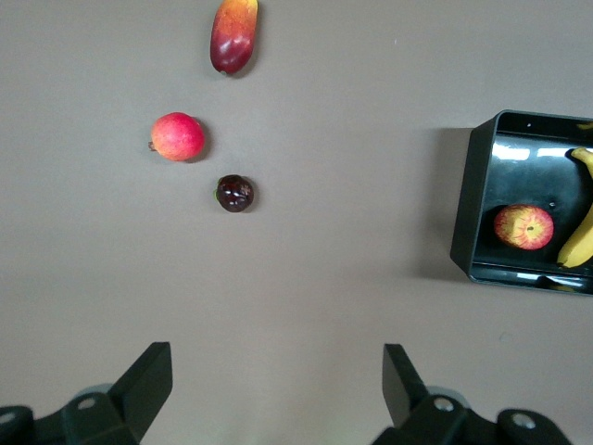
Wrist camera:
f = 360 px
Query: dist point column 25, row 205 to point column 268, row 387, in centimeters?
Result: 54.9 centimeters
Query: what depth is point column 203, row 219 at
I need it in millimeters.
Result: 624 millimeters
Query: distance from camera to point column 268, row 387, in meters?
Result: 0.662 meters
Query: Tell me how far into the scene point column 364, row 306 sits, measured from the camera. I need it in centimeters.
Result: 63.0 centimeters
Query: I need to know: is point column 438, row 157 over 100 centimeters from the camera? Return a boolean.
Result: false
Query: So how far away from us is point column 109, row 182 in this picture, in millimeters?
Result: 623 millimeters
